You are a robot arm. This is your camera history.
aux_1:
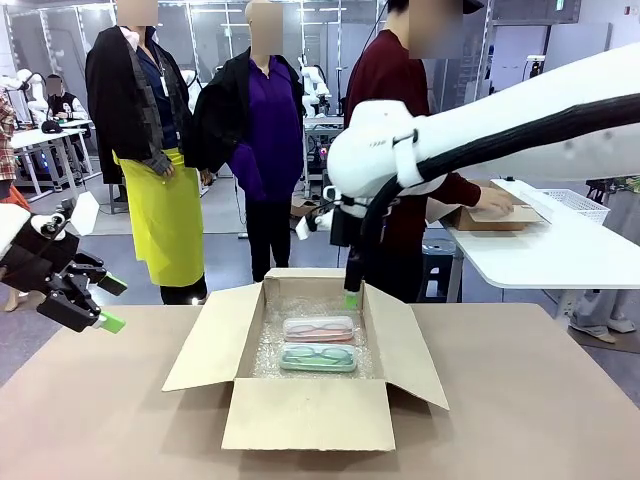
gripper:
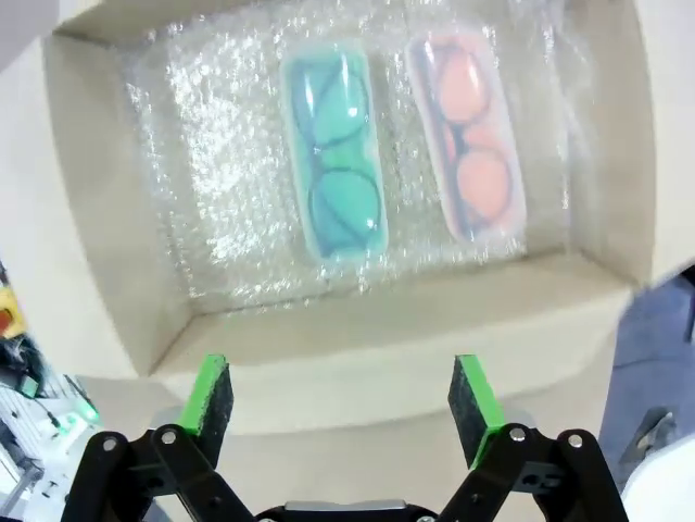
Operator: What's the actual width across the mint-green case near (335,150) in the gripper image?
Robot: 0.060m
